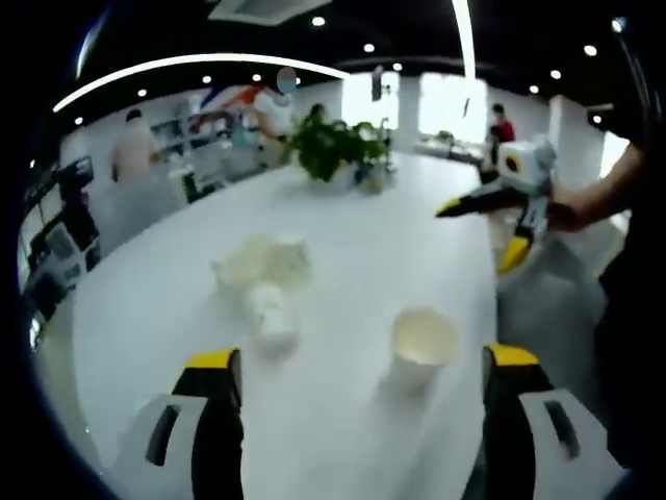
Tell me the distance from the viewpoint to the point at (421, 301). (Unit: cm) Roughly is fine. About 36 centimetres.
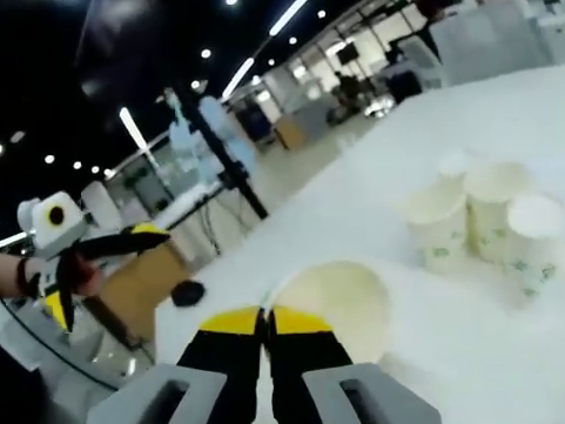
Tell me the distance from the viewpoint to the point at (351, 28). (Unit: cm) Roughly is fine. About 431 centimetres.
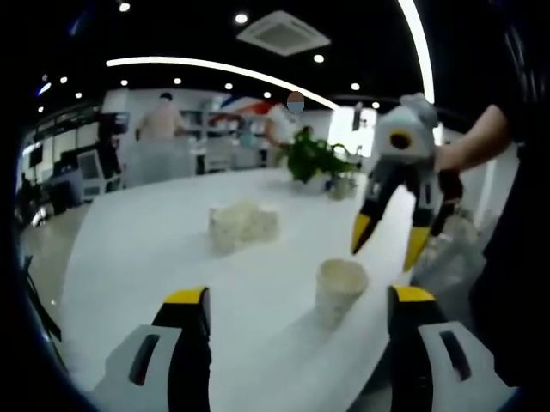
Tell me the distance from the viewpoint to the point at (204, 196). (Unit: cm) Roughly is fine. About 72 centimetres.
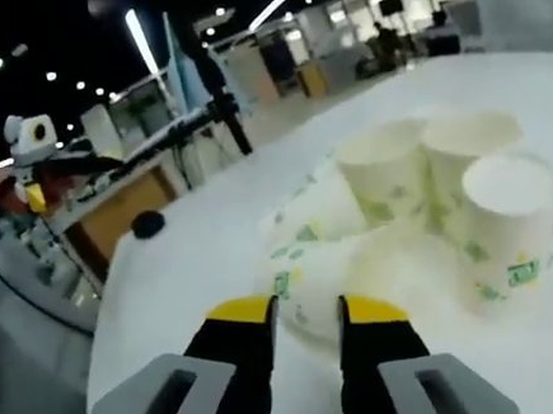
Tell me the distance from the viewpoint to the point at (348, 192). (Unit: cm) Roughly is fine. About 19 centimetres.
